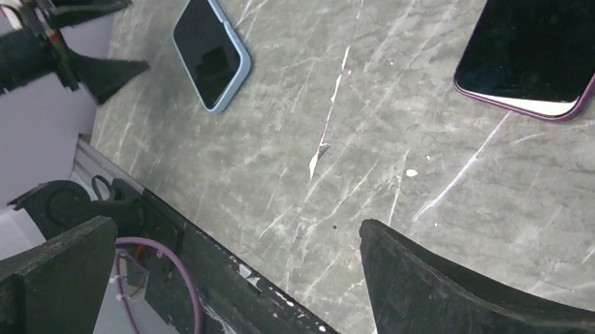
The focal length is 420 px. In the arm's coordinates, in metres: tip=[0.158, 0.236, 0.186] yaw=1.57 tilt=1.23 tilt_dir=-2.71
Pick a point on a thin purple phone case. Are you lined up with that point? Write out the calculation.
Thin purple phone case: at (474, 95)
Going straight down, the gripper lands at: (458, 230)
Gap right in the image ≈ 0.018 m
Gap up in the image ≈ 0.081 m
Image right, in the arm's axes = (cos(yaw), sin(yaw)) = (cos(1.57), sin(1.57)) = (0.001, 1.000)
Image up, in the arm's axes = (-sin(yaw), cos(yaw)) = (-1.000, 0.001)
Move = gap right · image right + gap up · image up = 0.018 · (0.001, 1.000) + 0.081 · (-1.000, 0.001) = (-0.081, 0.018) m
Target = tip + move = (0.158, 0.236) + (-0.081, 0.018) = (0.077, 0.254) m
Distance to move = √((-0.081)² + 0.018²) = 0.083 m
Lined up (within 0.02 m)? 0.083 ≥ 0.02, so no
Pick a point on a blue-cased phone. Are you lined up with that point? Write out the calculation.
Blue-cased phone: at (214, 56)
Going straight down, the gripper lands at: (458, 230)
Gap right in the image ≈ -0.234 m
Gap up in the image ≈ 0.188 m
Image right, in the arm's axes = (cos(yaw), sin(yaw)) = (cos(1.57), sin(1.57)) = (0.001, 1.000)
Image up, in the arm's axes = (-sin(yaw), cos(yaw)) = (-1.000, 0.001)
Move = gap right · image right + gap up · image up = -0.234 · (0.001, 1.000) + 0.188 · (-1.000, 0.001) = (-0.188, -0.234) m
Target = tip + move = (0.158, 0.236) + (-0.188, -0.234) = (-0.030, 0.002) m
Distance to move = √((-0.188)² + (-0.234)²) = 0.300 m
Lined up (within 0.02 m)? 0.300 ≥ 0.02, so no
